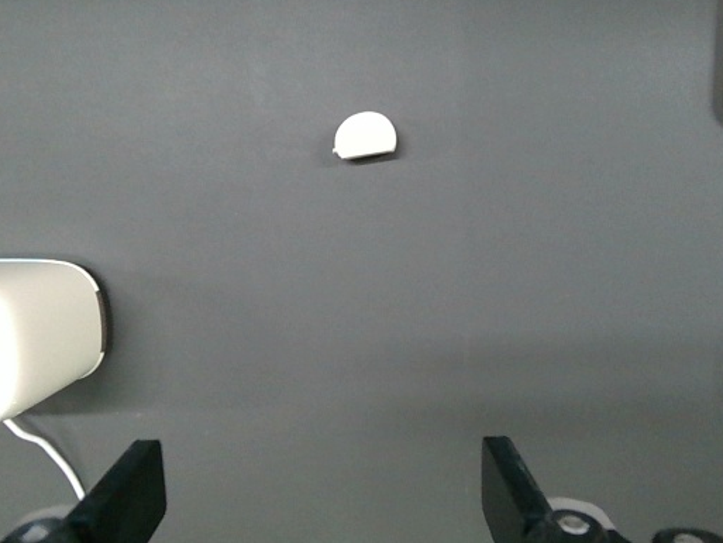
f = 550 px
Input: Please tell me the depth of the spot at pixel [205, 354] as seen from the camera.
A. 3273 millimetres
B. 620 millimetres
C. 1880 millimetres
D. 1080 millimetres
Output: B
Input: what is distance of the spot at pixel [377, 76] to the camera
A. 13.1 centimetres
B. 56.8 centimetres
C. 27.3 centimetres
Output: B
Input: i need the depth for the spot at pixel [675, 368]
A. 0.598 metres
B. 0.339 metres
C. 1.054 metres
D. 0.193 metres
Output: A
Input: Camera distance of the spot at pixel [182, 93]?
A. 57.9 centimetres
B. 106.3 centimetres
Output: A
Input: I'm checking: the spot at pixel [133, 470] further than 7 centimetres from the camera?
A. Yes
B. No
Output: A
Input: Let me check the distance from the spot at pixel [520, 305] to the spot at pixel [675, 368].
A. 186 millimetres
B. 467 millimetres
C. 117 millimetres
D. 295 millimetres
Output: A
